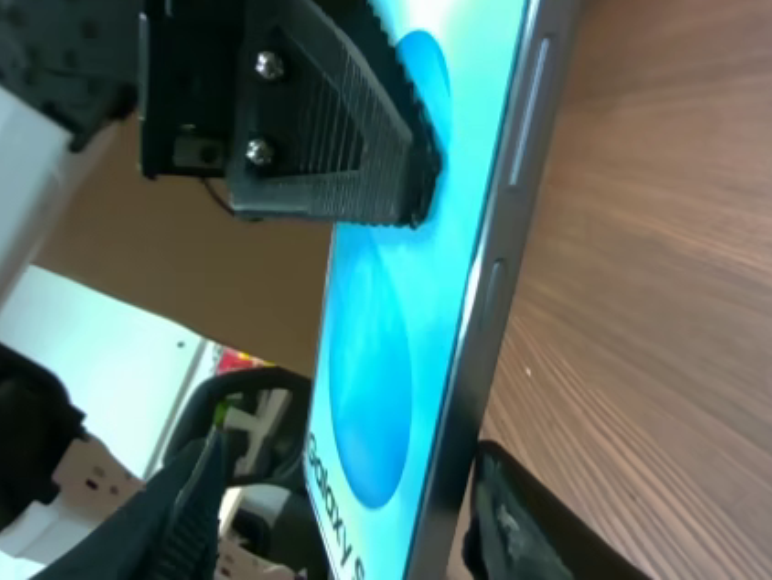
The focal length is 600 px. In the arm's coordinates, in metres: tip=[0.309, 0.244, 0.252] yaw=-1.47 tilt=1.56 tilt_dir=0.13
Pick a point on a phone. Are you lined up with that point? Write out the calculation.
Phone: at (396, 377)
Going straight down, the gripper lands at: (442, 503)
Offset right in the picture ≈ 0.003 m
Offset up in the picture ≈ 0.024 m
Picture right, in the arm's axes = (cos(yaw), sin(yaw)) = (cos(-1.47), sin(-1.47)) = (0.101, -0.995)
Picture up, in the arm's axes = (-sin(yaw), cos(yaw)) = (0.995, 0.101)
Move = offset right × picture right + offset up × picture up = 0.003 × (0.101, -0.995) + 0.024 × (0.995, 0.101) = (0.024, -0.001) m
Target = tip + move = (0.309, 0.244) + (0.024, -0.001) = (0.333, 0.243) m
Length of the move = √(0.024² + (-0.001)²) = 0.024 m
Lined up (within 0.02 m)? 0.024 ≥ 0.02, so no
